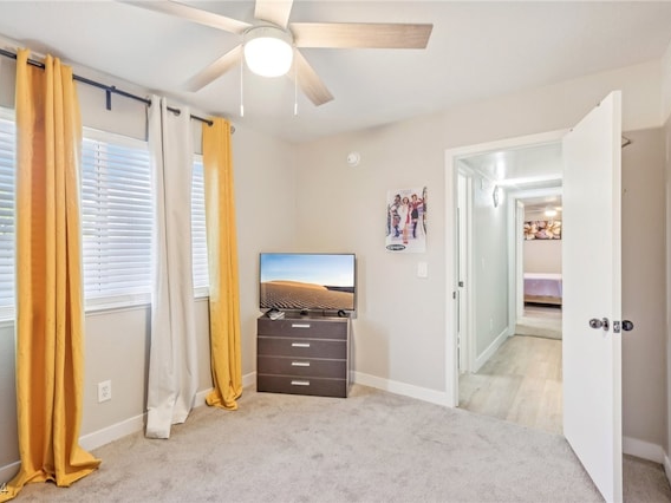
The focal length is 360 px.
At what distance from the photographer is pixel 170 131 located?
2553 millimetres

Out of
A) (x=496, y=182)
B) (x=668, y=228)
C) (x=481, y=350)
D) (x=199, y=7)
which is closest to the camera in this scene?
(x=199, y=7)

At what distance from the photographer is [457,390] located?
9.85 feet

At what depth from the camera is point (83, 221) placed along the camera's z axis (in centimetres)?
218

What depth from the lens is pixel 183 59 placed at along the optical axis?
2.07m

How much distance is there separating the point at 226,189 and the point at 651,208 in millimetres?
2871

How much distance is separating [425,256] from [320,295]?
3.21 ft

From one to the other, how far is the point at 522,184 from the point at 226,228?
452 cm

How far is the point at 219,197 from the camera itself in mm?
2864

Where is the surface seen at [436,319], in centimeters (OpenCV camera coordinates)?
(83, 56, 301)

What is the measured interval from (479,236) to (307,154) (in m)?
2.15

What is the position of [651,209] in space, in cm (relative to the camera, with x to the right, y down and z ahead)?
(187, -25, 222)

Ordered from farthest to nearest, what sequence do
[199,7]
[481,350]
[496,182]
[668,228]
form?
[496,182] > [481,350] > [668,228] > [199,7]

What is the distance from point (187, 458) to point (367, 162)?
2.70 metres

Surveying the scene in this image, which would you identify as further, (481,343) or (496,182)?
(496,182)

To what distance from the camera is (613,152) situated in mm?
1775

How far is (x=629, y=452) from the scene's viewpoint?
90.6 inches

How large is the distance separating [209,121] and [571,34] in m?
2.44

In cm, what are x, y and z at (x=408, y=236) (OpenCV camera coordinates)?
(62, -13, 312)

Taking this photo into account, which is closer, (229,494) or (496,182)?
(229,494)

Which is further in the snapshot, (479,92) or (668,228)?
(479,92)

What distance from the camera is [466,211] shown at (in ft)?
12.6

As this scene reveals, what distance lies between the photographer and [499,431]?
2.54 m
